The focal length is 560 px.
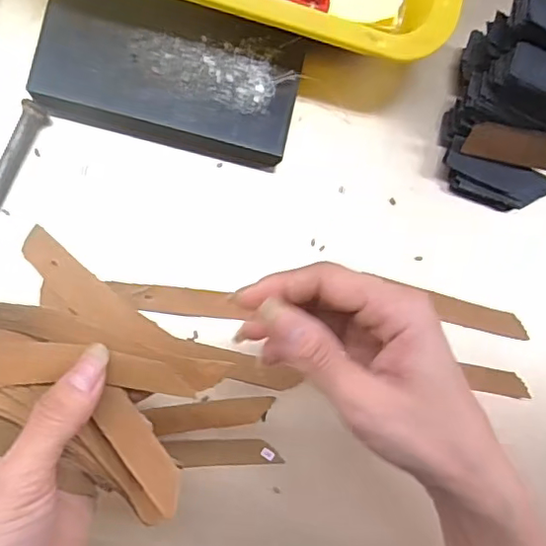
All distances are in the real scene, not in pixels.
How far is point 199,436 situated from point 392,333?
0.16m

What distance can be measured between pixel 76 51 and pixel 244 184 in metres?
0.12

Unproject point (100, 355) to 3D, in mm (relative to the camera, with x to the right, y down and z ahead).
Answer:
(-70, 34, 222)

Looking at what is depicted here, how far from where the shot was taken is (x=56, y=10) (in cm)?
33.1

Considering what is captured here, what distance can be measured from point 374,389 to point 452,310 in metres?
0.18

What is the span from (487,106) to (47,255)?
27.5 centimetres

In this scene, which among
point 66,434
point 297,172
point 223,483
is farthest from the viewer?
point 297,172

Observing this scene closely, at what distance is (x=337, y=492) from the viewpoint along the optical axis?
342mm

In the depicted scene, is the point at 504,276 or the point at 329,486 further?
the point at 504,276

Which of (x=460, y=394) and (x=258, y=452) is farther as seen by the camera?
(x=258, y=452)

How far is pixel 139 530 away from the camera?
1.059 feet

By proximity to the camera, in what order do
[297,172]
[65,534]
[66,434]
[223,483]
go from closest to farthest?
[66,434] → [65,534] → [223,483] → [297,172]

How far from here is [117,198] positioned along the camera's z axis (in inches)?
13.81

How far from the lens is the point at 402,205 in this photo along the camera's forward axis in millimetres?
383

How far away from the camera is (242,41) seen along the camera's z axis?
1.157 feet

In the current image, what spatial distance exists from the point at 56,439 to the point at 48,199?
0.18 m

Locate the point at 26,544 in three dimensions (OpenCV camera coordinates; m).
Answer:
(-0.092, 0.101, 0.197)

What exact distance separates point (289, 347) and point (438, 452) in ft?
0.24

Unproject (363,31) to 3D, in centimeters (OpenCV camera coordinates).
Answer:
(5.1, -13.7, 33.6)

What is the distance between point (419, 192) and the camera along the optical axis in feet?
1.27

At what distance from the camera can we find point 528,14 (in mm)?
343

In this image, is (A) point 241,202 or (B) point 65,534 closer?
(B) point 65,534

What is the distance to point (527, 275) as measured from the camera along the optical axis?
1.307ft
